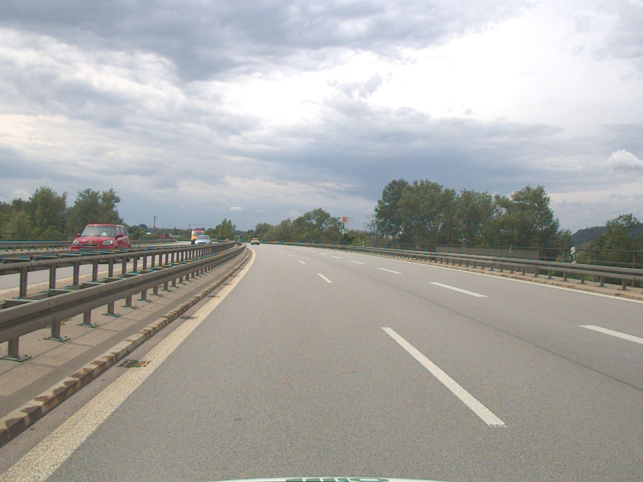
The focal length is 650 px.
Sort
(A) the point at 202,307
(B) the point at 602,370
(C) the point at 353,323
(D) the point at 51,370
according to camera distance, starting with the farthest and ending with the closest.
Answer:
(A) the point at 202,307, (C) the point at 353,323, (B) the point at 602,370, (D) the point at 51,370

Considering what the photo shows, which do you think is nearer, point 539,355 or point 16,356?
point 16,356

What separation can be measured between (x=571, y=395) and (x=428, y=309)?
25.6ft

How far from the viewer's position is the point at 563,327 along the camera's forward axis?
11284 millimetres

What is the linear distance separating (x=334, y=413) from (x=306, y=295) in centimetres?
1182

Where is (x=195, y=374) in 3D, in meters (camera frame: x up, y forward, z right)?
(-1.44, 7.27, -1.42)

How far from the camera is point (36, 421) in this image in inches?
206

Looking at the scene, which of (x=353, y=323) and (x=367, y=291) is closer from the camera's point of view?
(x=353, y=323)

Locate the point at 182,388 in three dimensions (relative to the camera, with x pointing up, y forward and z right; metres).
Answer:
(-1.43, 6.55, -1.41)

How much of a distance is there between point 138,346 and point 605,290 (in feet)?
48.3

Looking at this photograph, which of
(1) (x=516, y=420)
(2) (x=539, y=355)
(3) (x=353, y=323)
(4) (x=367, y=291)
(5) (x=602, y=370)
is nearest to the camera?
(1) (x=516, y=420)

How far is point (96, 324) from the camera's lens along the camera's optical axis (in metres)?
9.54

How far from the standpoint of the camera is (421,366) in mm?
7726

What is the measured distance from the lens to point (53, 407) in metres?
5.65

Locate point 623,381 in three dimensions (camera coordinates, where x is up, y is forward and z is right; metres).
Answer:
(-1.45, 7.12, 3.26)

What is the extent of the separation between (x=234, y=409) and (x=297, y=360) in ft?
7.57

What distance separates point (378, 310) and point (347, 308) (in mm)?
792

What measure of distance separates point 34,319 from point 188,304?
7.32 m

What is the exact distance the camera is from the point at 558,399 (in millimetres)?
6232

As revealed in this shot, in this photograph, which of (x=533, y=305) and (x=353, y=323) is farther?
(x=533, y=305)

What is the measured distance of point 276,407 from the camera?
5.83 meters

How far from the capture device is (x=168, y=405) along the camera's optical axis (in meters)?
5.89

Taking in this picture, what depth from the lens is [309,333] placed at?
10265 millimetres
